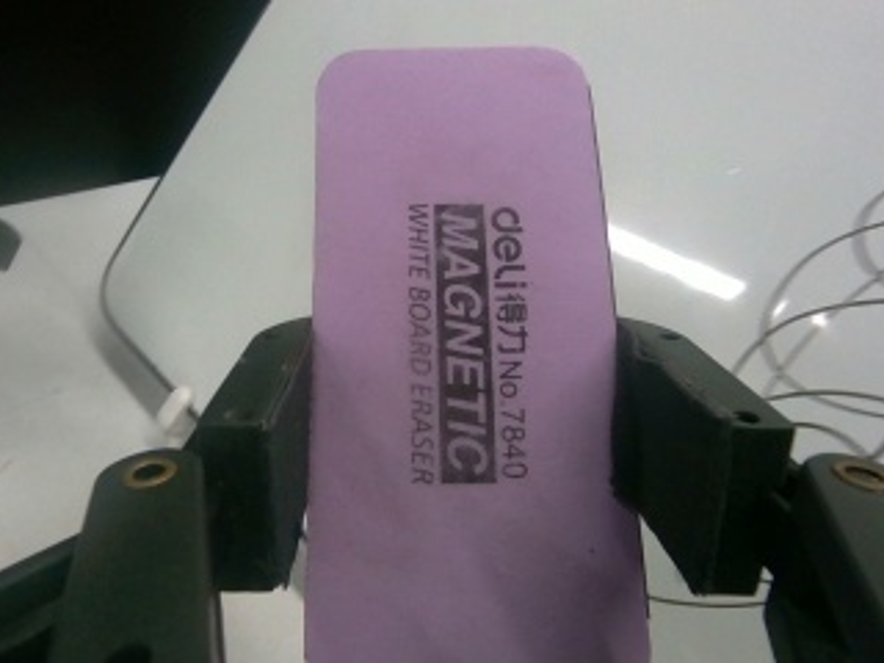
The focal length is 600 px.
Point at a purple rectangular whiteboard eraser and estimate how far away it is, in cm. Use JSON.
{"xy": [473, 567], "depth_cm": 8.6}
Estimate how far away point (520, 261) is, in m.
0.095
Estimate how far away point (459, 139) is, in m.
0.099
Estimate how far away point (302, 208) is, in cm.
29.5
